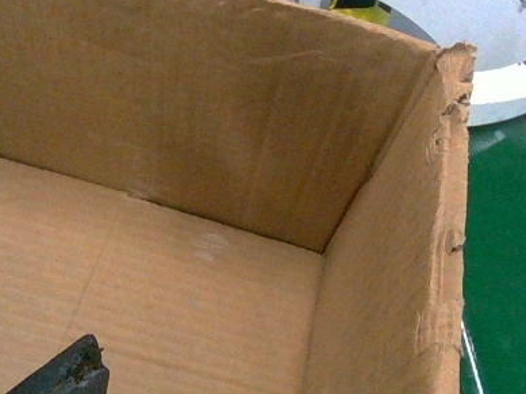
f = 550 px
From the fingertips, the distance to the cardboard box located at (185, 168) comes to 248 mm.
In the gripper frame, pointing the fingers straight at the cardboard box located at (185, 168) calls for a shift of 70 mm to the left and 62 mm down.
